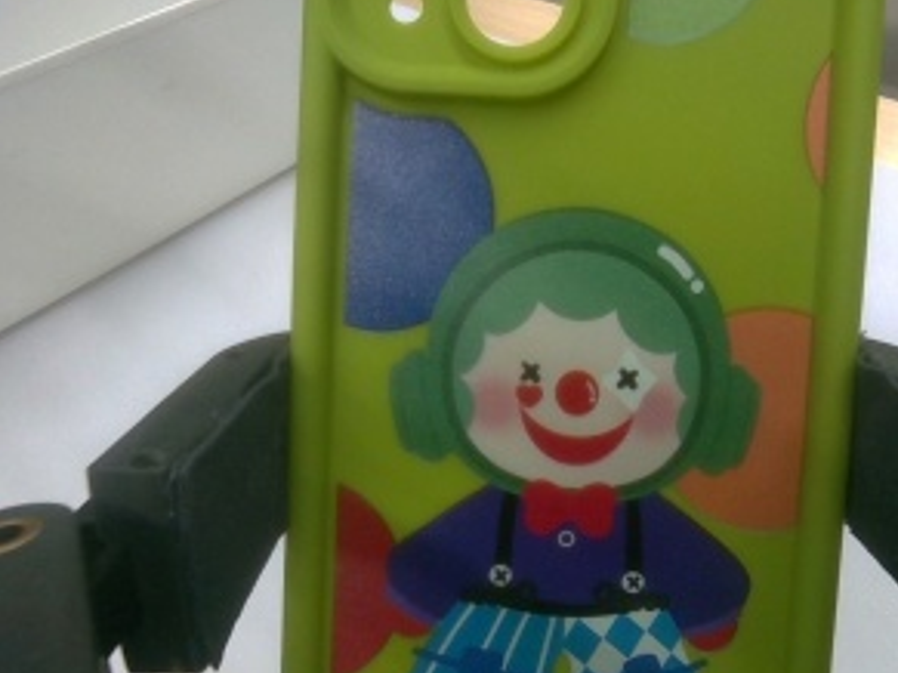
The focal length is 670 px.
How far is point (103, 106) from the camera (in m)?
0.26
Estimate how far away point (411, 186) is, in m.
0.08
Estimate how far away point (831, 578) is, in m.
0.08
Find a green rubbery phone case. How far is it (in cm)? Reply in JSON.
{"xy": [587, 174], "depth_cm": 7.9}
